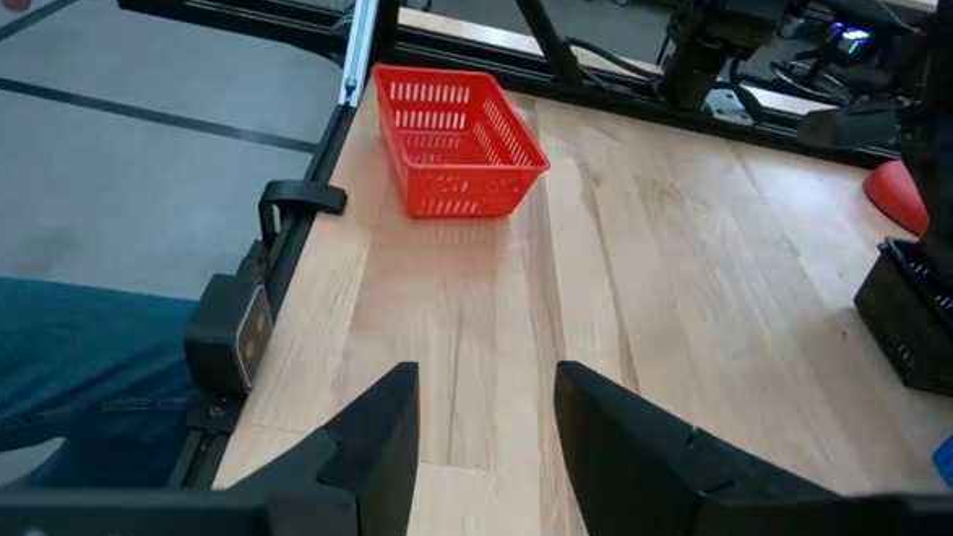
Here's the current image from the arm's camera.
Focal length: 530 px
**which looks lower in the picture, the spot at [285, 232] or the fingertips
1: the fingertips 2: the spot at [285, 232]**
1

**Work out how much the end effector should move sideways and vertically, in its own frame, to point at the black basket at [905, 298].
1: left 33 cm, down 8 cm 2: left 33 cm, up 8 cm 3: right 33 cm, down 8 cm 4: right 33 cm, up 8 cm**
3

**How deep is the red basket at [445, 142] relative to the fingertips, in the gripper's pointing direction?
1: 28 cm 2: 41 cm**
2

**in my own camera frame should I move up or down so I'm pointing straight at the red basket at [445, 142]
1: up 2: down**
1

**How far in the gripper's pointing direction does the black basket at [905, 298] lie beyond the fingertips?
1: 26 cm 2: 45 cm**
1

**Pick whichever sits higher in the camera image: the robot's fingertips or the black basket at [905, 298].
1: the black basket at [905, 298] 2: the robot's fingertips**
1

